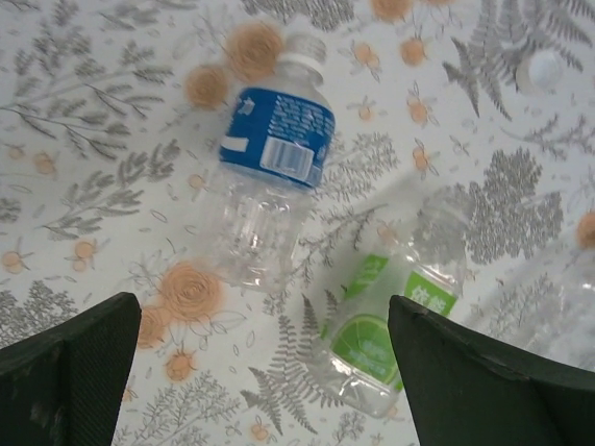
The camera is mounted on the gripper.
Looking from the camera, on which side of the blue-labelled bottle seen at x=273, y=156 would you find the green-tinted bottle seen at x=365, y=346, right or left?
right

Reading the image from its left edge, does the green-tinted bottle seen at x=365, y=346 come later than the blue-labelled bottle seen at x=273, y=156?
yes

